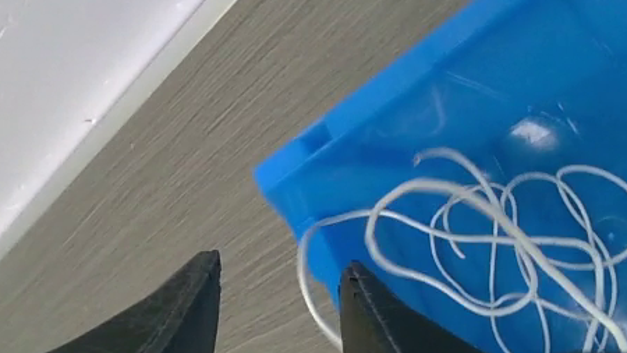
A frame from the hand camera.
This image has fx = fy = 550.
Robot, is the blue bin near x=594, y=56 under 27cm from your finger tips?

yes

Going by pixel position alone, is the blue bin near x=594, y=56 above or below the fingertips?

above

